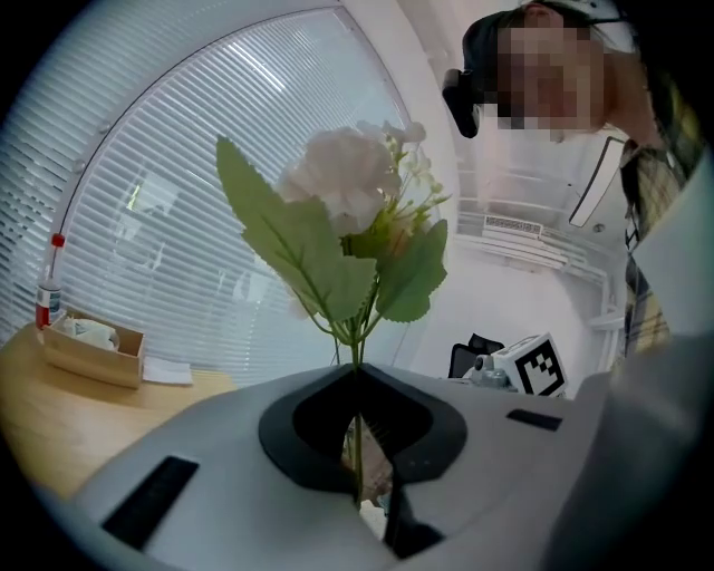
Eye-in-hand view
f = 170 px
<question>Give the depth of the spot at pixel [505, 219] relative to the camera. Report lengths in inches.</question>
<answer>The camera is 79.4 inches from the spot at pixel [505, 219].</answer>
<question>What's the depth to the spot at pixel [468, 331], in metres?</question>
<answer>Estimated at 2.109 metres.</answer>
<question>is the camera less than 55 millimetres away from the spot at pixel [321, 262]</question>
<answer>no</answer>
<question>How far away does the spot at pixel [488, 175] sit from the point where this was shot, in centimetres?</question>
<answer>Looks like 180.2 centimetres.</answer>
